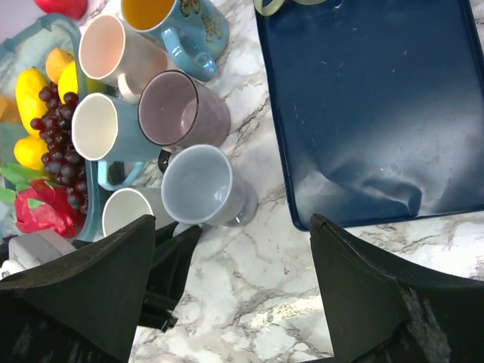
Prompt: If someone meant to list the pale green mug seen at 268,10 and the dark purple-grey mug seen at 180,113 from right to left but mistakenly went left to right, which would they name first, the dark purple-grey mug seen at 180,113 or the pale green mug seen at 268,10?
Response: the dark purple-grey mug

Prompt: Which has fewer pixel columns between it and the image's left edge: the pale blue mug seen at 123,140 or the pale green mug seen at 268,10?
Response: the pale blue mug

